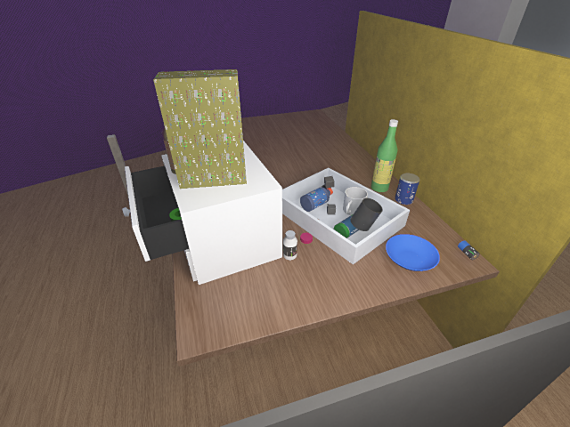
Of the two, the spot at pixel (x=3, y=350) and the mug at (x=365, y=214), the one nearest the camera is the mug at (x=365, y=214).
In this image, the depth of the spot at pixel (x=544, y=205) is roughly 106.1 centimeters.
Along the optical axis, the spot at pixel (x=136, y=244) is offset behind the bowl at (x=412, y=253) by 114.8 centimeters.
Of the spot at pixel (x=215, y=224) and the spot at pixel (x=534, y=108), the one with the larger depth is the spot at pixel (x=534, y=108).
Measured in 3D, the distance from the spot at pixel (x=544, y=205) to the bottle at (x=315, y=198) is 76.1 centimeters.
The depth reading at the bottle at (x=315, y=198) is 123.3 centimeters.
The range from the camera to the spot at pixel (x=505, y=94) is 112.1 centimeters.
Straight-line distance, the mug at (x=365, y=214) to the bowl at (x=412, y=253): 21.5 centimeters.
